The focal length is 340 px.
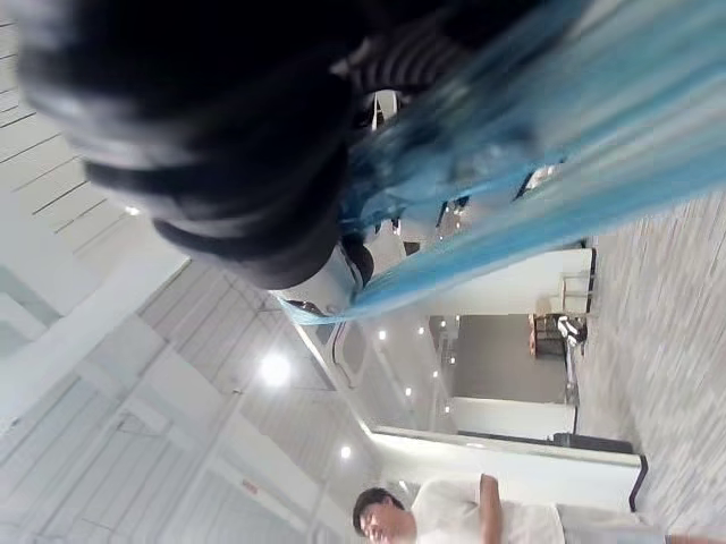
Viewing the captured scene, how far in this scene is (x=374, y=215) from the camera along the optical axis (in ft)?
0.323

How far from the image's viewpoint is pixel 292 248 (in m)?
0.071

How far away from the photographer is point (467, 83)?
62mm

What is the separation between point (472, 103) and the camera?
2.58 inches

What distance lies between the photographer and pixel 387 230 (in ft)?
0.328

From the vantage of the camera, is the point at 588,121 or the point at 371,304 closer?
the point at 588,121

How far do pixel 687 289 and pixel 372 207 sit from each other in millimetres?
2451

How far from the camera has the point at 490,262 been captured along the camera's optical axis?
3.66 inches

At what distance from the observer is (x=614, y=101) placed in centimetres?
6.5

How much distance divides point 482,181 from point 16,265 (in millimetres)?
2785

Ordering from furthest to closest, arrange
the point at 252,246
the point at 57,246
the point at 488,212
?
the point at 57,246 > the point at 488,212 > the point at 252,246

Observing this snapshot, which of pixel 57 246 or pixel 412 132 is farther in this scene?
pixel 57 246

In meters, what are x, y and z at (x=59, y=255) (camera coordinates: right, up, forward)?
(-1.861, 0.182, 2.183)

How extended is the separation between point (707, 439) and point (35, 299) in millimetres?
3750

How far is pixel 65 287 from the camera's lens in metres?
2.184

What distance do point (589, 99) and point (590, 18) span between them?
1.1 centimetres

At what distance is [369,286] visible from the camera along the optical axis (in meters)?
0.105

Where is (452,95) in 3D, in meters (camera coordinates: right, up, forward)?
(0.020, 0.037, 0.067)

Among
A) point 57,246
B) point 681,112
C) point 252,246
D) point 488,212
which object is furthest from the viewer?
point 57,246

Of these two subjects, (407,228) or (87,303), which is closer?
(407,228)

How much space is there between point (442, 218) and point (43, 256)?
2798 mm

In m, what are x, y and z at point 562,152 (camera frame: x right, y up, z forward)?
(0.047, 0.029, 0.077)
